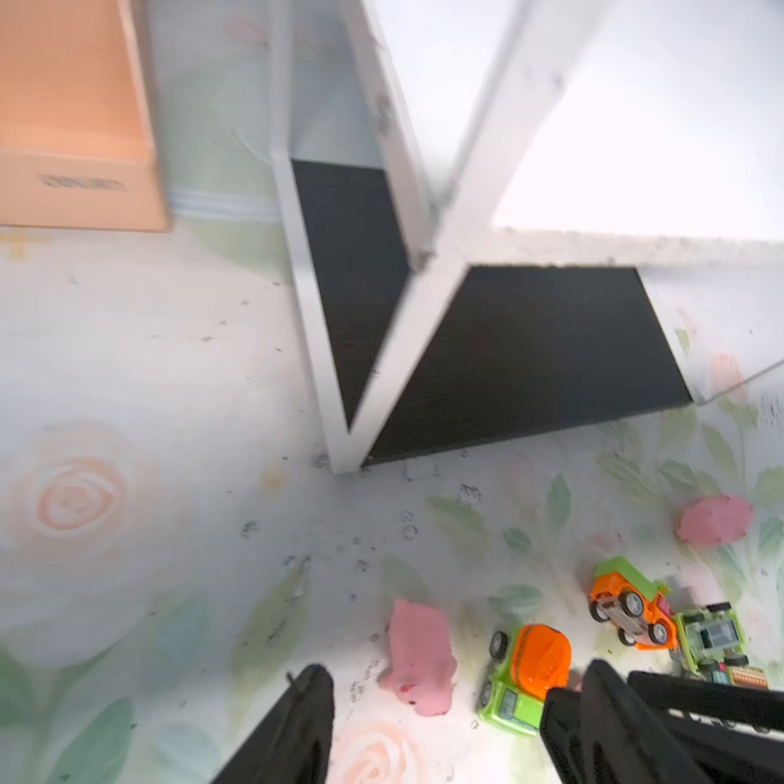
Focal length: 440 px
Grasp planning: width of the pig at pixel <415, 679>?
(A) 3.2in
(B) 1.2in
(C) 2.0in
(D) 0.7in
(B) 1.2in
